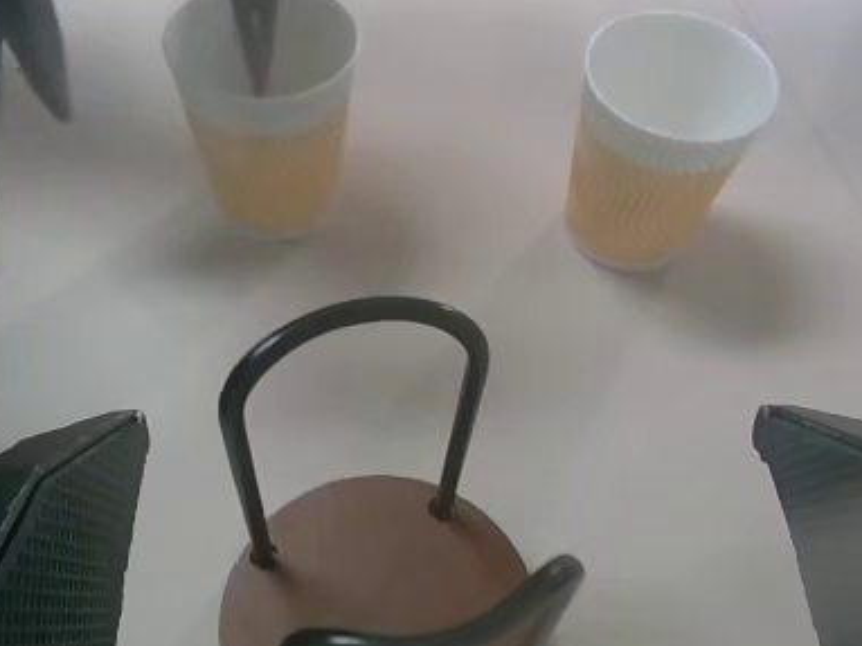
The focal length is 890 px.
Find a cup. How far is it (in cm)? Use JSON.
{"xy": [683, 86], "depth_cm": 35.2}
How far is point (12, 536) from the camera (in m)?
0.070
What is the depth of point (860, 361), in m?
0.358
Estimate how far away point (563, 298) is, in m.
0.371
